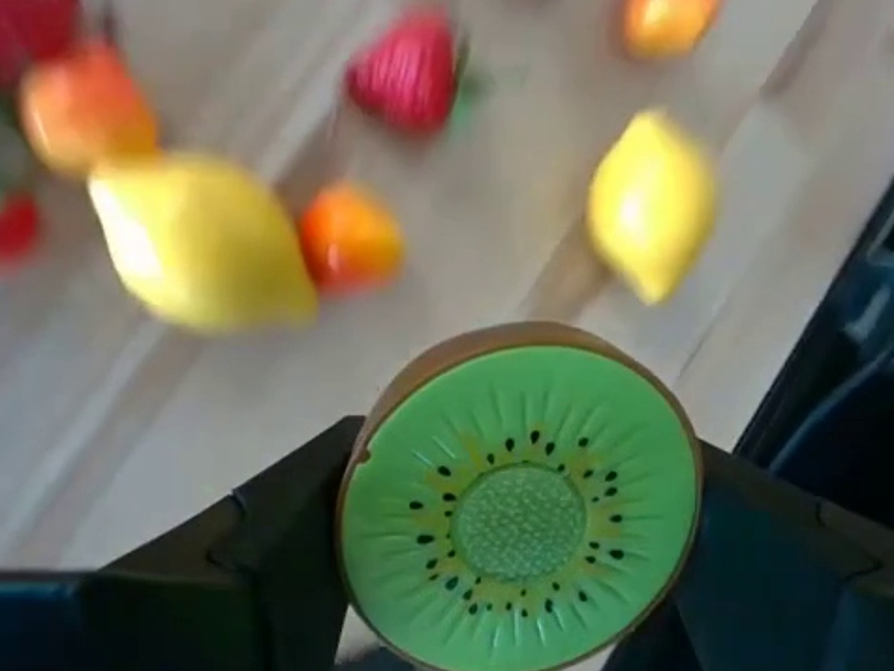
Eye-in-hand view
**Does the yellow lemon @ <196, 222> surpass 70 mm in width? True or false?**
false

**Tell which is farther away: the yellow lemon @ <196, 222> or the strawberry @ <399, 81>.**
the strawberry

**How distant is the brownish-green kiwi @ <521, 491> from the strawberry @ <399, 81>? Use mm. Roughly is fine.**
139 mm

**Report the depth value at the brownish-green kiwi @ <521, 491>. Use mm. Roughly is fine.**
80 mm

